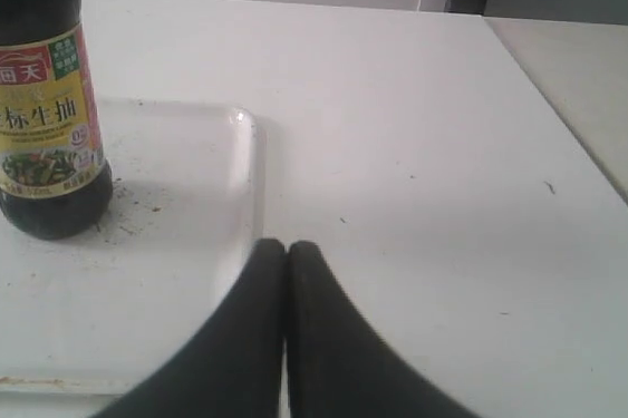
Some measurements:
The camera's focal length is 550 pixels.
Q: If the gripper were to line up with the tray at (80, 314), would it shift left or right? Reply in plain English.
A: left
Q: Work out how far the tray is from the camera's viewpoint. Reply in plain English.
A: 29.8 cm or so.
